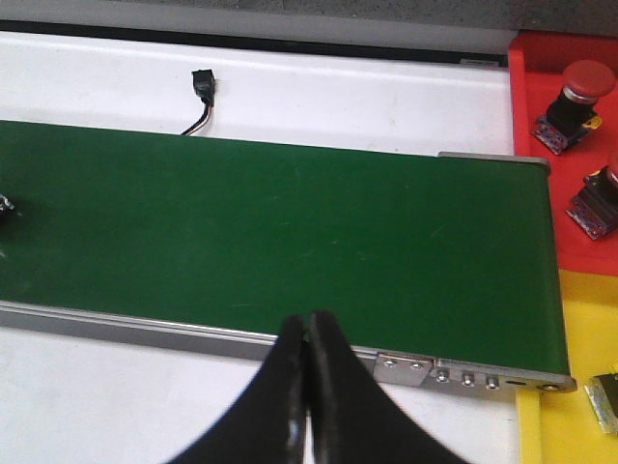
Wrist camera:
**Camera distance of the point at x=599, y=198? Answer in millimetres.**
357 millimetres.

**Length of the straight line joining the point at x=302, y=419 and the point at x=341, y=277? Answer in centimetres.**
23.5 centimetres.

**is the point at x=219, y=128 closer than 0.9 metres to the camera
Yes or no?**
Yes.

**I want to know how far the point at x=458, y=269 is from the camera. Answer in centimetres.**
30.8 centimetres.

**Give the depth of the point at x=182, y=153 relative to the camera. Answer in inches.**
14.4 inches.

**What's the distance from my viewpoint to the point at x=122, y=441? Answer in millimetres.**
332 millimetres.

